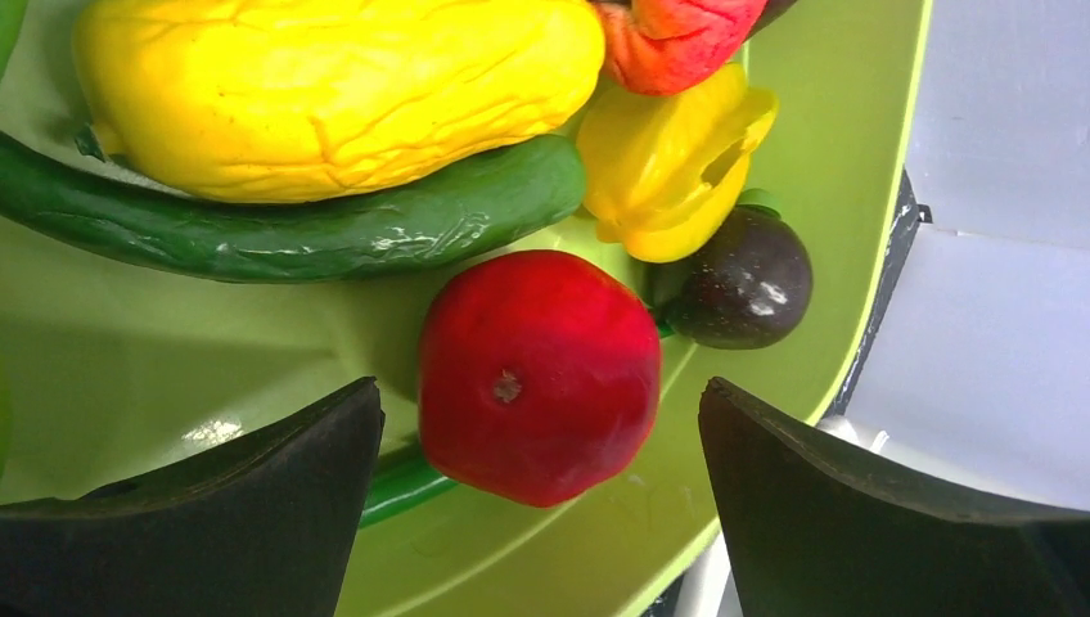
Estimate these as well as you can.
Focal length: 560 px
The range from the camera to the red fruit at (539,339) is 13.6 centimetres.
The red fruit at (539,339) is roughly 6.5 centimetres across.
